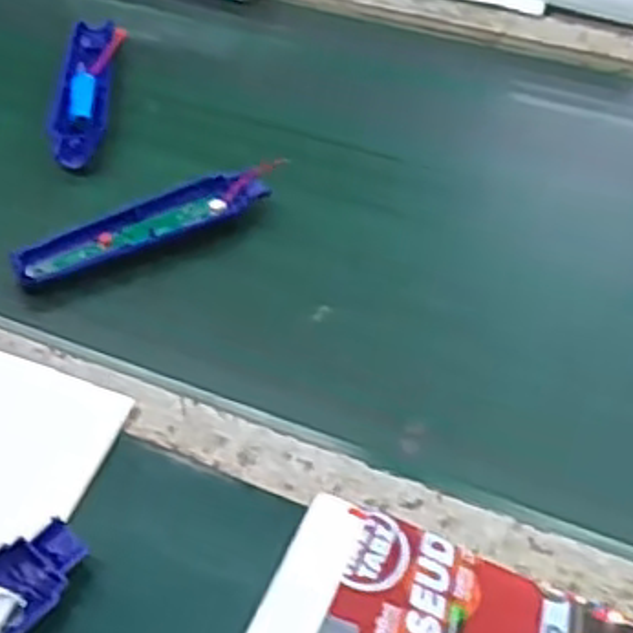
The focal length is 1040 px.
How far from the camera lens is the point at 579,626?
0.498 m

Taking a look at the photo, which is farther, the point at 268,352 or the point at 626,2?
the point at 626,2

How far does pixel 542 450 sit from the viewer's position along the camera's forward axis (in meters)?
0.609

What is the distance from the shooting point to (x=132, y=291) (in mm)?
651

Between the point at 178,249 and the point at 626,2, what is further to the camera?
the point at 626,2

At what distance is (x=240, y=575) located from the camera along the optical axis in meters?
0.513

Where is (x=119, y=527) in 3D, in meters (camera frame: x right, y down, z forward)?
(-0.102, 0.109, 0.530)

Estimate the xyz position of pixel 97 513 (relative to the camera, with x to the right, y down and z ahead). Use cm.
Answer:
(-11.4, 10.3, 53.3)

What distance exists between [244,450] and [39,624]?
5.60 inches

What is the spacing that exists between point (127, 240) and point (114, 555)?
21.8 cm

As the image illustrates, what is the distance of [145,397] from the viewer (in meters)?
0.583

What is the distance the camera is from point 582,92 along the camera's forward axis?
791mm

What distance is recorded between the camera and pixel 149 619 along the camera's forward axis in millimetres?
499

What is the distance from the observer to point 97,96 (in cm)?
74.7

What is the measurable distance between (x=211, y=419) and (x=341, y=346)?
0.323ft

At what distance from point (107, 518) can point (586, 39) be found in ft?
1.764

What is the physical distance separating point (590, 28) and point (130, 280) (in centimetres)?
42.2

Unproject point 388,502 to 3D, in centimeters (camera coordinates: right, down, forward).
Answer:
(3.6, 9.6, 55.0)

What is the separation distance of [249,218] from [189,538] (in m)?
0.230

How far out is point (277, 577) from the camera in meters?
0.511
